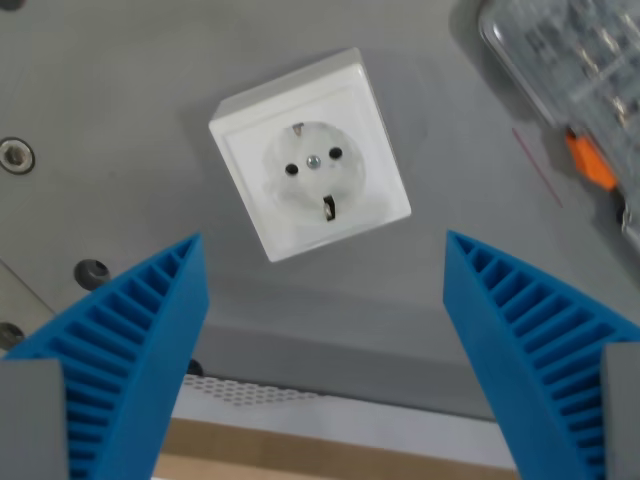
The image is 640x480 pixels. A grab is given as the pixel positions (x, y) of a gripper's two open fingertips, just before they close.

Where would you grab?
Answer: [[226, 186], [409, 117]]

